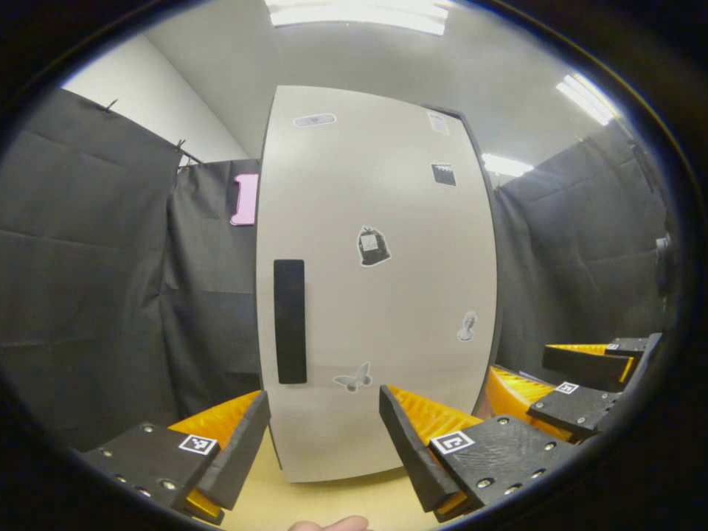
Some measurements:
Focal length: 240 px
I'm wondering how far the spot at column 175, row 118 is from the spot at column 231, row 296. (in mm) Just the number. 1766
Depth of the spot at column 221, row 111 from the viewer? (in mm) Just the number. 1622
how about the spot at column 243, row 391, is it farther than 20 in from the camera yes
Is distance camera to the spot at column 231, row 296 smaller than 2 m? yes
